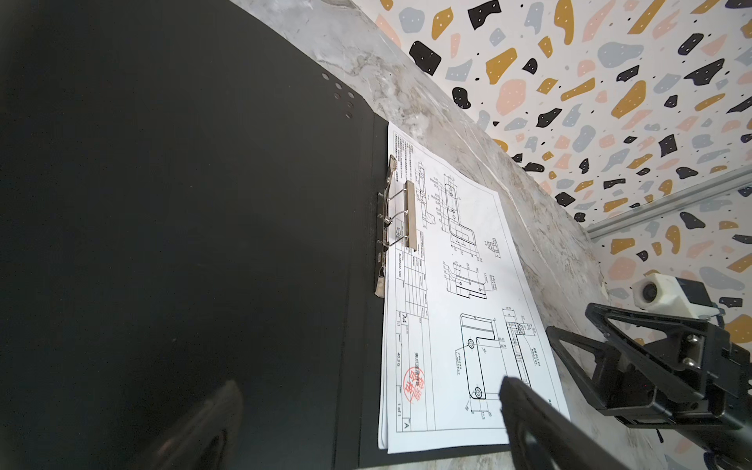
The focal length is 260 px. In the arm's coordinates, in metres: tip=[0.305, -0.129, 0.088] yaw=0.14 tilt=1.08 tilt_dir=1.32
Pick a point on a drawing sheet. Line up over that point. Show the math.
Drawing sheet: at (463, 328)
Spot straight below the gripper: (292, 398)
Offset right in the image ≈ 0.170 m
Offset up in the image ≈ 0.055 m
Image right, in the arm's axes = (cos(yaw), sin(yaw)) = (cos(0.14), sin(0.14)) = (0.990, 0.140)
Image up, in the arm's axes = (-sin(yaw), cos(yaw)) = (-0.140, 0.990)
Move = offset right × image right + offset up × image up = 0.170 × (0.990, 0.140) + 0.055 × (-0.140, 0.990) = (0.161, 0.078) m
Target = tip + move = (0.305, -0.129) + (0.161, 0.078) = (0.466, -0.051) m
Distance to move = √(0.161² + 0.078²) = 0.179 m
Already lined up (within 0.02 m)? 0.179 ≥ 0.02, so no
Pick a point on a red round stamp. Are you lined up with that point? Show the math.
Red round stamp: at (413, 382)
Spot straight below the gripper: (292, 398)
Offset right in the image ≈ 0.097 m
Offset up in the image ≈ 0.009 m
Image right, in the arm's axes = (cos(yaw), sin(yaw)) = (cos(0.14), sin(0.14)) = (0.990, 0.140)
Image up, in the arm's axes = (-sin(yaw), cos(yaw)) = (-0.140, 0.990)
Move = offset right × image right + offset up × image up = 0.097 × (0.990, 0.140) + 0.009 × (-0.140, 0.990) = (0.095, 0.022) m
Target = tip + move = (0.305, -0.129) + (0.095, 0.022) = (0.400, -0.107) m
Distance to move = √(0.095² + 0.022²) = 0.098 m
Lined up (within 0.02 m)? 0.098 ≥ 0.02, so no
